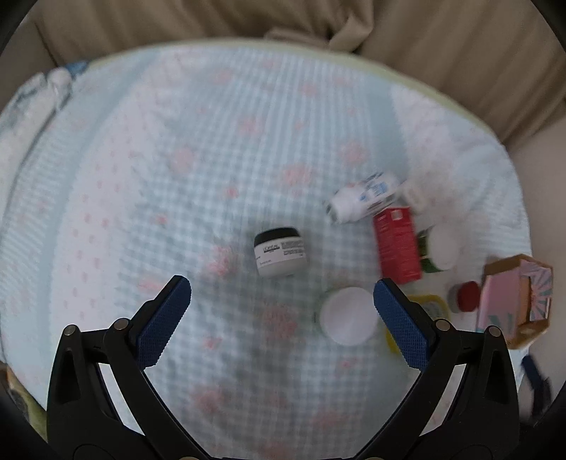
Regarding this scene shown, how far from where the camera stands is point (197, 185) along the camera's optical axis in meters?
0.292

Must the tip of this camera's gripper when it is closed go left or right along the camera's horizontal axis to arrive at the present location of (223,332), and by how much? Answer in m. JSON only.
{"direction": "left", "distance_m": 0.068}

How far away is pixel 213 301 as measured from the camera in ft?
0.790

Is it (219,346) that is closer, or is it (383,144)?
(219,346)

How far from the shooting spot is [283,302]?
0.829 feet

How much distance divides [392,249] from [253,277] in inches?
7.46

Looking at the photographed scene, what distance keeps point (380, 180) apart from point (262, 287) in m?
0.221

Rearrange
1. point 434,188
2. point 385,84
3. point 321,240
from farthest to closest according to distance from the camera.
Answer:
point 385,84, point 434,188, point 321,240

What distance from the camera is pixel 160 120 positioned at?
0.327 m

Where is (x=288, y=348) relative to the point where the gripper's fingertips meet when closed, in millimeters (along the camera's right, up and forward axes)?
(10, -120, 101)

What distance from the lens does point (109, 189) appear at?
0.270m

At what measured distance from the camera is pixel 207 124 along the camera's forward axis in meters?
0.334

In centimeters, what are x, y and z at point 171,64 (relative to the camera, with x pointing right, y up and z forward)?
(-28.5, 40.4, 39.9)

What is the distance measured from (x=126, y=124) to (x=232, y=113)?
0.728 ft

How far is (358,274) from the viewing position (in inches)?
10.91

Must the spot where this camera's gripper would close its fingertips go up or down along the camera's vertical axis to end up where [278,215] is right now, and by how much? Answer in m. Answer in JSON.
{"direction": "up", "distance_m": 0.043}

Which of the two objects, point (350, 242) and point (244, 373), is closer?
point (244, 373)

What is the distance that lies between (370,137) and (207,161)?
303 millimetres

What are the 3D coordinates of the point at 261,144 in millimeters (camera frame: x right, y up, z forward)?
(-30, 122, 331)

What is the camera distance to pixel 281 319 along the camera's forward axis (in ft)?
0.800

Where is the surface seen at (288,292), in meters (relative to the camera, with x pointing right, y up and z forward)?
(0.009, -0.088, 0.257)

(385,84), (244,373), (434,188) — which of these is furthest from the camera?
(385,84)

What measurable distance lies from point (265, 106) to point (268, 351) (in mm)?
395

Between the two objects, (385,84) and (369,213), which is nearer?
(369,213)

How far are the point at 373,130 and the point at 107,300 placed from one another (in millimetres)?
543

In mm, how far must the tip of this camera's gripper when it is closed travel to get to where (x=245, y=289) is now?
137

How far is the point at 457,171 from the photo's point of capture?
1.291ft
